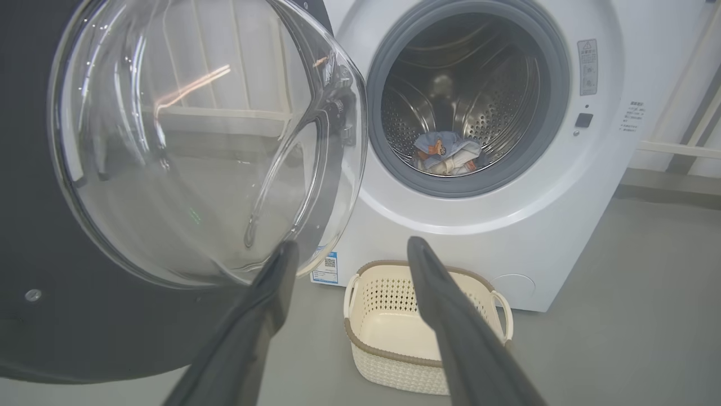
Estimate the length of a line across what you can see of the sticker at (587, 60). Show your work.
Actual size ≈ 7.8 cm
Endpoints: (586, 40), (590, 94)
Size in the image = √((590 − 586)² + (94 − 40)²) = 54 px
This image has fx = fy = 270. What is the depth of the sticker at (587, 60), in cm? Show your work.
Depth = focal length × actual size ÷ size in the image = 270 × 7.8 ÷ 54 = 39.0 cm
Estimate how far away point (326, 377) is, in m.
0.500
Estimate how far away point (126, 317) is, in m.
0.185
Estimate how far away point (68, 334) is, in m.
0.159
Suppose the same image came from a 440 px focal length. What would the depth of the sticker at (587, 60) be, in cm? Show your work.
Depth = focal length × actual size ÷ size in the image = 440 × 7.8 ÷ 54 = 63.6 cm
